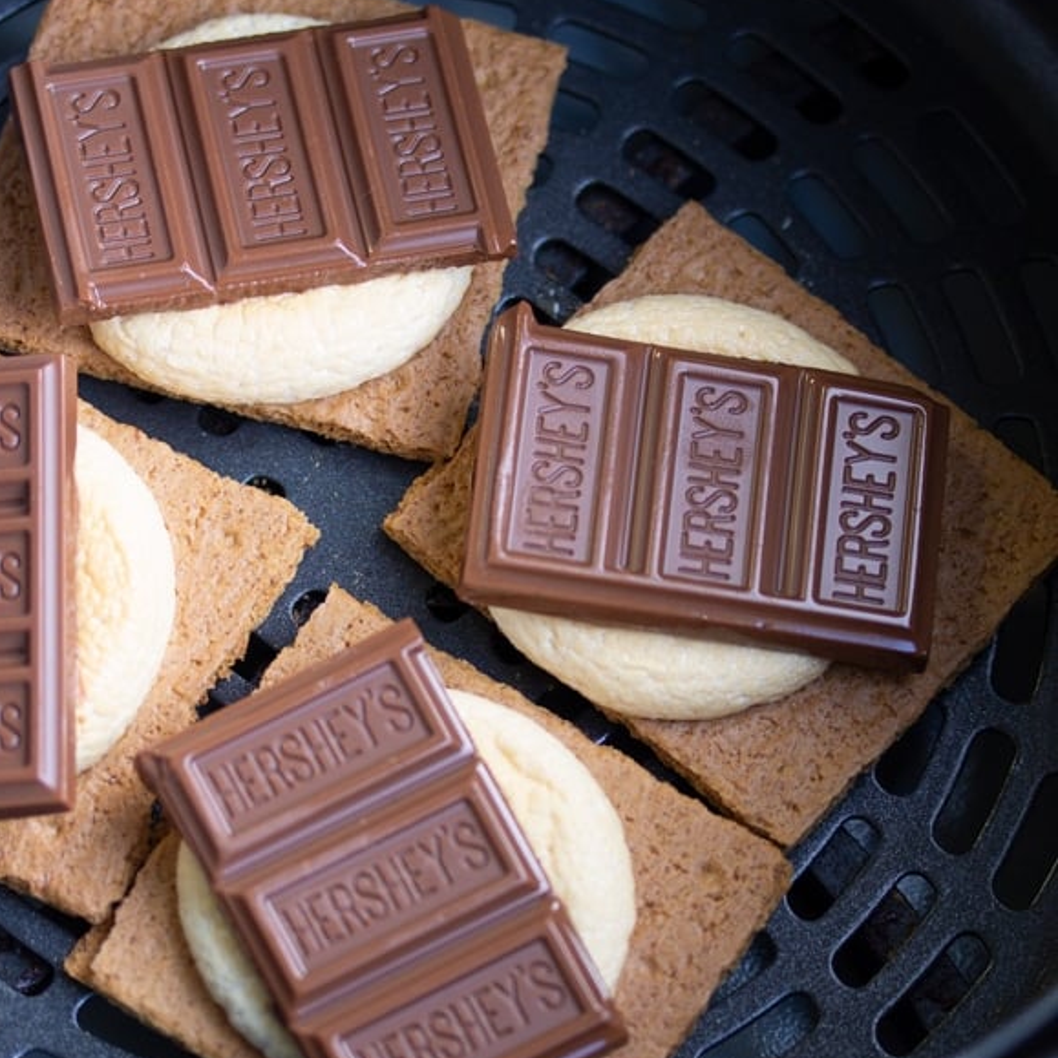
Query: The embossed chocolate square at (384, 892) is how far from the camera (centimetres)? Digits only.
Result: 32.2
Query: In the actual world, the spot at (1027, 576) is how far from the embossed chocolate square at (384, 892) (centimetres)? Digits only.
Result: 9.0
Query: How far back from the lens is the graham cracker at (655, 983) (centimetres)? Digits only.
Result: 33.4
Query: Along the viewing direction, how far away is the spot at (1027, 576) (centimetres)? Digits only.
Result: 34.8
